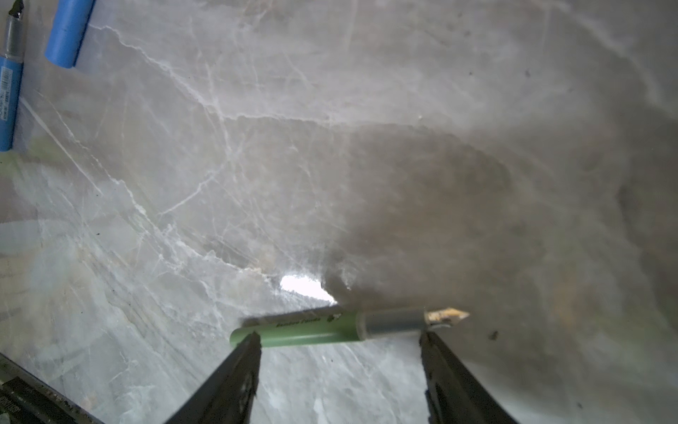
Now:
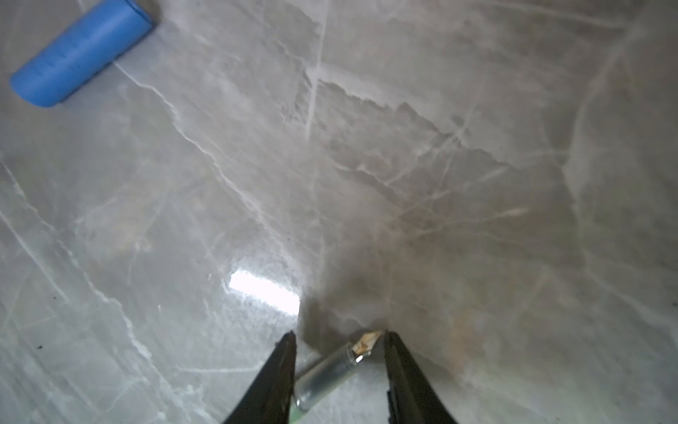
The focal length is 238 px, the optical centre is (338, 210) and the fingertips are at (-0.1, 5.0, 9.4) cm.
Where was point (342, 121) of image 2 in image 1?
out of view
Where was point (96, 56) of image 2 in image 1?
[76, 20]
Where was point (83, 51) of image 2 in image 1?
[68, 17]
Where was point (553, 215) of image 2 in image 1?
out of view
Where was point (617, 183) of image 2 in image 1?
out of view
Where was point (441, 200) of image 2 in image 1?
out of view
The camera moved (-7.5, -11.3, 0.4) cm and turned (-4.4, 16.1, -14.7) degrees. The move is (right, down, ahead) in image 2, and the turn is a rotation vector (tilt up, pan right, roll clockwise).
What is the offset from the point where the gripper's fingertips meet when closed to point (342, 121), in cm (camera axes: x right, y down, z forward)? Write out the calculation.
In image 1: out of view, so can't triangulate
Depth ≈ 9.0 cm
Right of the camera ≈ 0.1 cm
Down from the camera ≈ -3.2 cm
From the fingertips = (right, down, depth) - fingertips = (0.1, -3.2, 9.0) - (-0.1, 5.0, 9.4) = (0.2, -8.2, -0.4) cm
Would the fingertips close on that exact spot? no
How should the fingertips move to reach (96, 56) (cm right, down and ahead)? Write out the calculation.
In image 1: (76, 20)
Lens distortion: small
With the camera's turn undone = (76, 20) rotated by (4.4, -16.1, 14.7) degrees = (-80, -233)
Disparity in y = -233 - 56 = -289 px
Pixels from centre = -233 - 210 = -443 px
Depth = (focal length · move down - pixels from centre · move ahead) / disparity = (238 · (-11.3) - (-443) · 0.4) / (-289) = (-2689.4 - (-177.2)) / (-289) = -2512.2 / (-289) = 8.7 cm
Right of the camera ≈ -8.8 cm
Down from the camera ≈ -5.3 cm
From the fingertips = (right, down, depth) - fingertips = (-8.8, -5.3, 8.7) - (-0.1, 5.0, 9.4) = (-8.7, -10.3, -0.7) cm
Would the fingertips close on that exact spot? no
